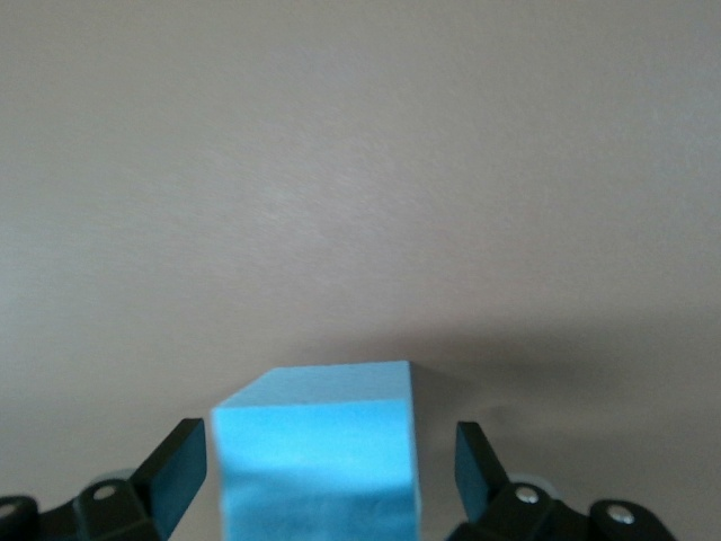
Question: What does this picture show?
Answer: A light blue block sits between two black gripper jaws on a plain greyish surface.

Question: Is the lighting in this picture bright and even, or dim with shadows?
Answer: Fairly dim, with soft shadows.

Question: How far should you strafe to line up with the blue block at (316, 451)?
Answer: left: 0.3cm

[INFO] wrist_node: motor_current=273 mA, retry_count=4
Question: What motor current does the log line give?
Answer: 273 mA

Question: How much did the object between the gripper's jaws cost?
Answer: Can't tell from the photo.

